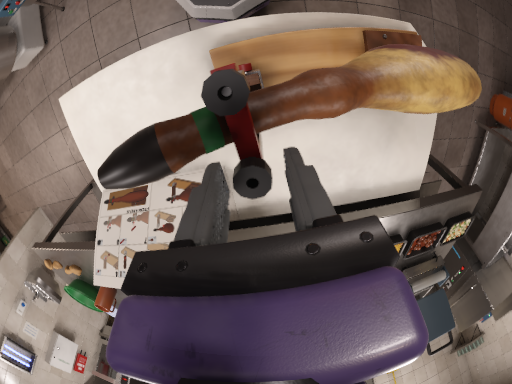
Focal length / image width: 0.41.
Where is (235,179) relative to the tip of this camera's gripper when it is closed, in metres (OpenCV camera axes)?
(-0.013, 0.007, -0.013)

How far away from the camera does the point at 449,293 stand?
1.490 m

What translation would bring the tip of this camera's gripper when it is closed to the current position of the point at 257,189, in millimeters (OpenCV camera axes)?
(2, 14, -8)

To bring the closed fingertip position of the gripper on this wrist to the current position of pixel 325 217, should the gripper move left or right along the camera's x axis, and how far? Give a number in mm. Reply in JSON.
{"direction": "right", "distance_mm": 29}

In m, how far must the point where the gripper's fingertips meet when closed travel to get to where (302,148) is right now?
0.376

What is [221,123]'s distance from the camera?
5.82 inches

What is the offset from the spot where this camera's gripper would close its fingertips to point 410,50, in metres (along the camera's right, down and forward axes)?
(0.191, -0.159, 0.012)

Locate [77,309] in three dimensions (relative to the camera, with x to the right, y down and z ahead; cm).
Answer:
(-250.4, 164.8, 183.2)

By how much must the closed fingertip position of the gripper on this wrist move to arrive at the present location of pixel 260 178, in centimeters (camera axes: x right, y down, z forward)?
(0.4, 0.6, -1.3)

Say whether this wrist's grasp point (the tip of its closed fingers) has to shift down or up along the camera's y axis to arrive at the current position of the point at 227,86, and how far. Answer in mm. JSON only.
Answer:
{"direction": "up", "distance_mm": 47}

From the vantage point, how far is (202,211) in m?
0.104

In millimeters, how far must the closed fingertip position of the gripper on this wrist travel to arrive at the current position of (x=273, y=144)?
356

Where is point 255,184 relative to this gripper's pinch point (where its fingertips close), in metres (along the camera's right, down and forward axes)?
(0.000, 0.010, -0.005)

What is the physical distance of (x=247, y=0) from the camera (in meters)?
0.650

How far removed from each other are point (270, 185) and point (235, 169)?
0.088ft

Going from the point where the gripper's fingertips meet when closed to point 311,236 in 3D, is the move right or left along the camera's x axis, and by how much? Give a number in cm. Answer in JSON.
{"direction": "right", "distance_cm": 1.8}

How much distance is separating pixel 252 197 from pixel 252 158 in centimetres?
2.8

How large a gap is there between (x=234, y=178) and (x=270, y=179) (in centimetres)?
2.4

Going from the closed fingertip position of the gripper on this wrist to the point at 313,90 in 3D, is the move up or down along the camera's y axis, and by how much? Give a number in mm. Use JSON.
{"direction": "up", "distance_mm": 71}

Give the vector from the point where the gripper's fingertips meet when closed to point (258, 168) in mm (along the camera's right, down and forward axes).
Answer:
(2, 0, -18)
